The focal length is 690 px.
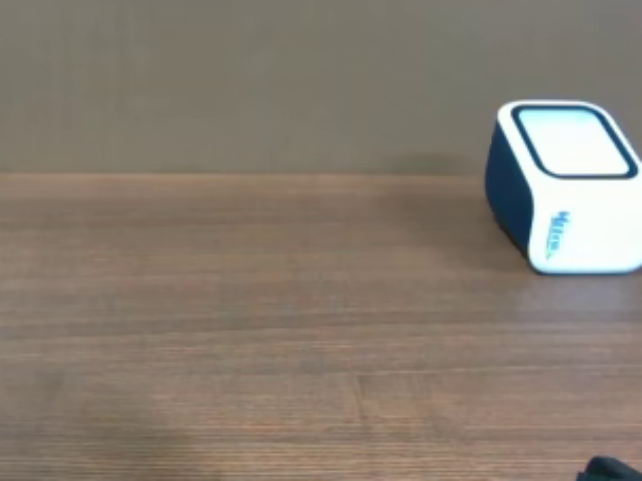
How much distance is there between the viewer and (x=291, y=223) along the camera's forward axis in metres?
0.544

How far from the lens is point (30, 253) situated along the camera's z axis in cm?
47.5

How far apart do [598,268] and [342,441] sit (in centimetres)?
25.3

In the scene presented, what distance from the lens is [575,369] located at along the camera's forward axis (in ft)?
1.351

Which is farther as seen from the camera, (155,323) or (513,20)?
(513,20)

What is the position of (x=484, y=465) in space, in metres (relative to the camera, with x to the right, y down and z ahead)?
(0.077, 0.108, 0.340)

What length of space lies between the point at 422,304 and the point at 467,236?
0.106 metres

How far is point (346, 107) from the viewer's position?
605 mm

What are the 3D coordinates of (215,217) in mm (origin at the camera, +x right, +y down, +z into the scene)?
(-85, -18, 542)

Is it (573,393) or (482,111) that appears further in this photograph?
(482,111)

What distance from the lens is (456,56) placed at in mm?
596

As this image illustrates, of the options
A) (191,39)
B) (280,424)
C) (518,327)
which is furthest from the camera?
(191,39)

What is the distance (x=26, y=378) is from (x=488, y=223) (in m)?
0.369

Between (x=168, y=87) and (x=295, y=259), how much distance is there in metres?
0.198

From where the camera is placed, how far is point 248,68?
577 millimetres

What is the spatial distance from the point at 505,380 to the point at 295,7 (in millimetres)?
332

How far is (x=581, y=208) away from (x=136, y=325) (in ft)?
0.984

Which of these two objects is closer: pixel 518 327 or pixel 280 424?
pixel 280 424

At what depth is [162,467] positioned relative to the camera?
31.6 centimetres

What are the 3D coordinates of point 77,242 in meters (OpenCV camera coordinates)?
(-0.181, 0.001, 0.493)

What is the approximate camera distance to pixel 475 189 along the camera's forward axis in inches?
24.39

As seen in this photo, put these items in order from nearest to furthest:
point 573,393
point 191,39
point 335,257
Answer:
point 573,393 < point 335,257 < point 191,39

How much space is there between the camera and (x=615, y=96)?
632mm
